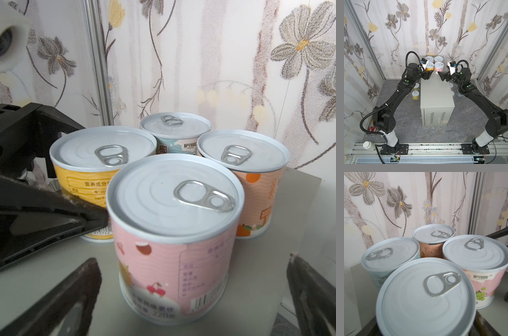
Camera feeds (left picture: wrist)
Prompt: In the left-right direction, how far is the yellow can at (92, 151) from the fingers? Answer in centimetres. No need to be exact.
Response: Left by 7 centimetres

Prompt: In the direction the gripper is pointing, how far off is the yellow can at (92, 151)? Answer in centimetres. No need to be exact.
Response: About 7 centimetres

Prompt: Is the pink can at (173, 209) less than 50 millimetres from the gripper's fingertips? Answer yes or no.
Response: Yes

